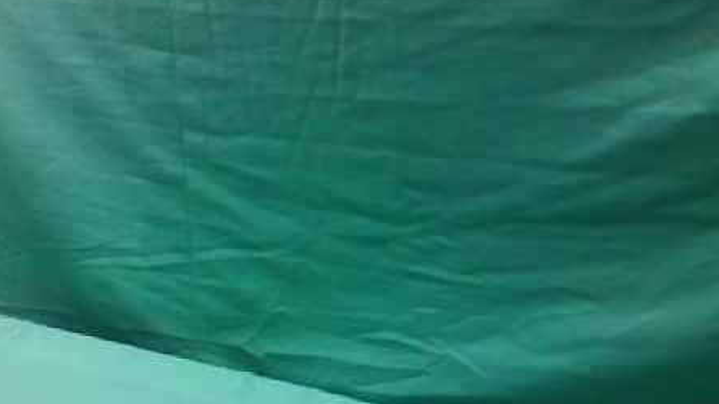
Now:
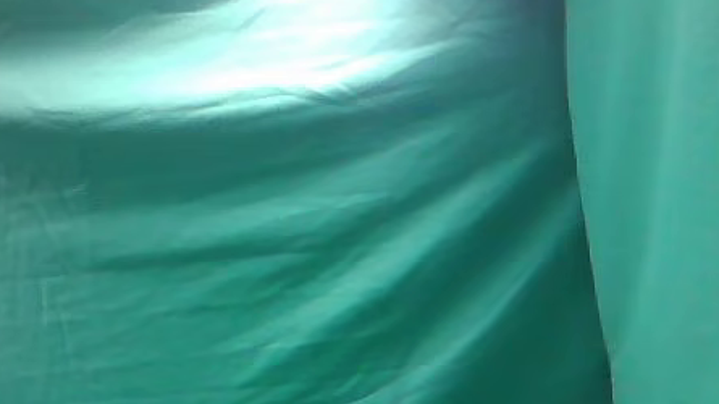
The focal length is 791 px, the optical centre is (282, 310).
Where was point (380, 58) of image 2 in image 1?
out of view
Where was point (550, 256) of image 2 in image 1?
out of view
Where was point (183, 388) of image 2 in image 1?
[484, 153]
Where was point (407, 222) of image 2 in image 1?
out of view
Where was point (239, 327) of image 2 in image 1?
[603, 69]
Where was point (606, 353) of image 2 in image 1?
out of view
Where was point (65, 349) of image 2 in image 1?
[335, 64]
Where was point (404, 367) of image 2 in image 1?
out of view
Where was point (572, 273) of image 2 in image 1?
out of view
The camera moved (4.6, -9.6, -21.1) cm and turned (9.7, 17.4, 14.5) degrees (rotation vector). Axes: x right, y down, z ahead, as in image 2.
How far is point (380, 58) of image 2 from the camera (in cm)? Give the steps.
Same point in image 1: out of view, so can't triangulate
Depth ≈ 63.7 cm
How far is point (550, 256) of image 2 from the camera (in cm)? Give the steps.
Same point in image 1: out of view, so can't triangulate
Depth ≈ 66.1 cm
